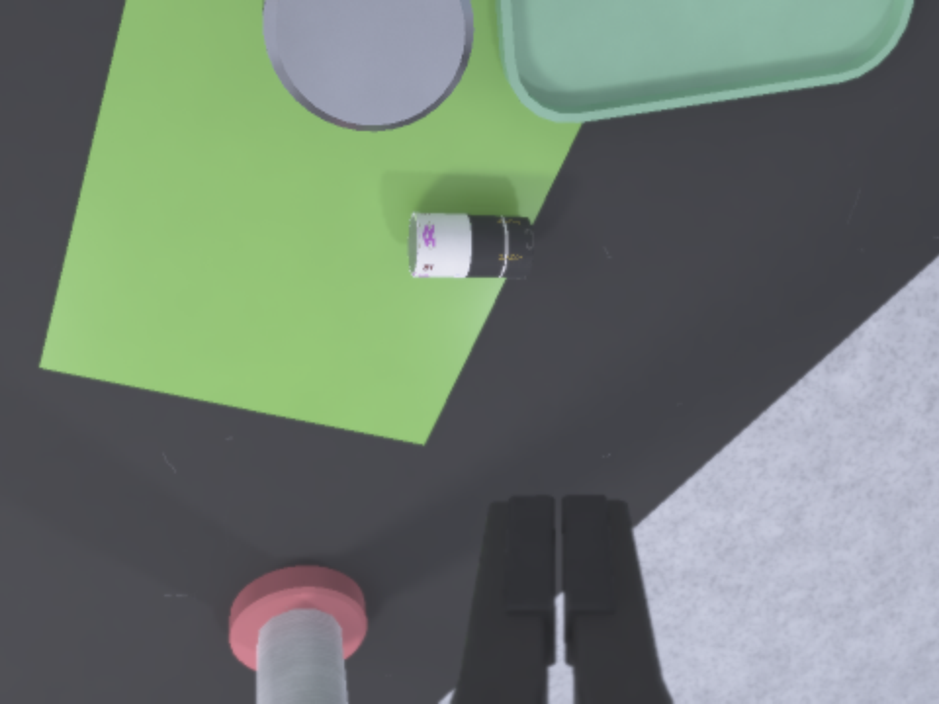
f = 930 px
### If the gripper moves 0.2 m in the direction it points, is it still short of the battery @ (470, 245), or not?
Yes.

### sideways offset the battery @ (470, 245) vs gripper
0.039 m to the left.

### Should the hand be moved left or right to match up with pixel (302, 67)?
Left.

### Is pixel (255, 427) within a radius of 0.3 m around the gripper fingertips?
No.

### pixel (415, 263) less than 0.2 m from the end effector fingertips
No.

